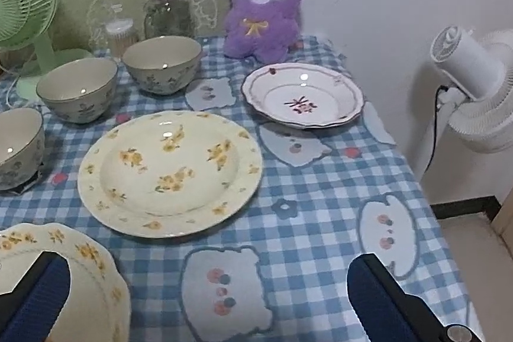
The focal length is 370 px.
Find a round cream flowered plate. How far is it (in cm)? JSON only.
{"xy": [169, 173], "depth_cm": 43.5}
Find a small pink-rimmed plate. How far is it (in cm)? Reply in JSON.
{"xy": [300, 95], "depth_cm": 54.8}
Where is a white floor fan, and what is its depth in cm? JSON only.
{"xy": [494, 98], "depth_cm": 57.0}
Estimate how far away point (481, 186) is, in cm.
110.3
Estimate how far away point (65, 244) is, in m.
0.335
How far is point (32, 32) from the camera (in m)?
0.515
